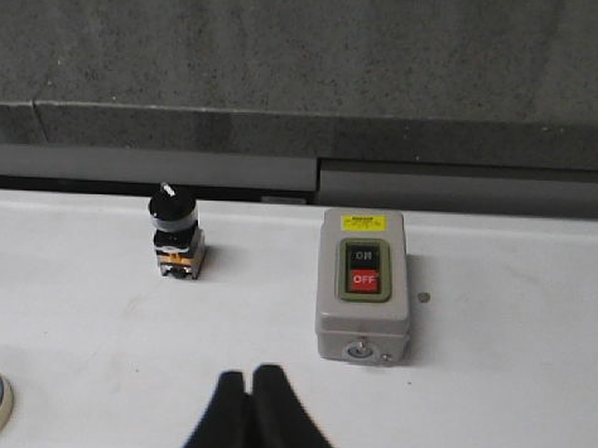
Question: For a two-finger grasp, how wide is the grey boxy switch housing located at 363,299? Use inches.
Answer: approximately 2.2 in

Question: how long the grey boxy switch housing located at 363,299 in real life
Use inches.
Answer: approximately 4.3 in

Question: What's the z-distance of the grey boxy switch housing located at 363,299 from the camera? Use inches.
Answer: approximately 15.2 in

